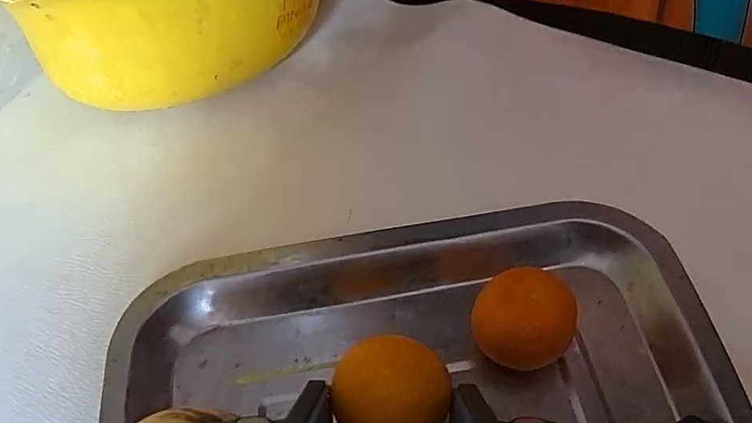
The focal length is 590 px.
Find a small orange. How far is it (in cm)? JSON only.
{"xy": [526, 310], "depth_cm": 17.3}
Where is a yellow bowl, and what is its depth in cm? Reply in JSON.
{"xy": [169, 31], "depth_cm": 23.6}
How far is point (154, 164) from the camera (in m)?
0.266
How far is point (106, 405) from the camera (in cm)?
17.3
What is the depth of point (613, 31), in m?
0.587
